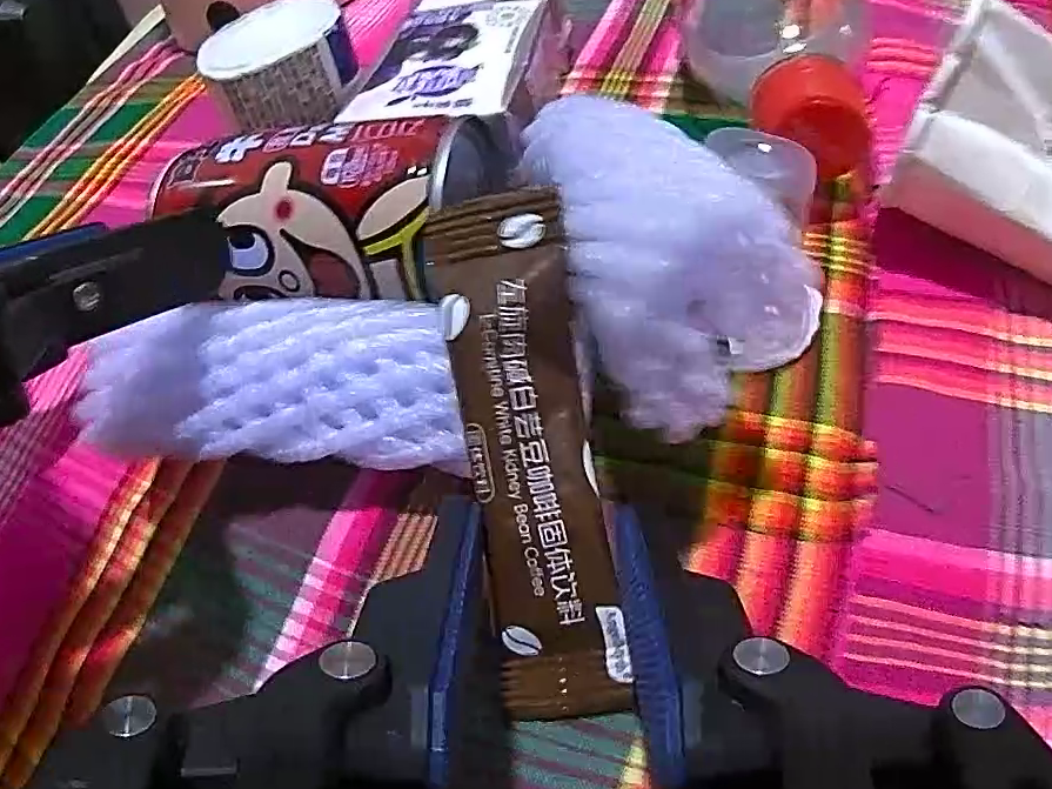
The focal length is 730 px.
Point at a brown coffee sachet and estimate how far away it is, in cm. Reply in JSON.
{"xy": [495, 256], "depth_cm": 12.4}
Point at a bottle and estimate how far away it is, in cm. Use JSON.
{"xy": [776, 27], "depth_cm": 17.6}
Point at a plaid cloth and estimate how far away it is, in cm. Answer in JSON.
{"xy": [1004, 485], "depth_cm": 12.6}
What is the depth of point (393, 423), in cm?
13.6
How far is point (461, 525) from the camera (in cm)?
10.9
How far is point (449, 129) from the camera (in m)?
0.151
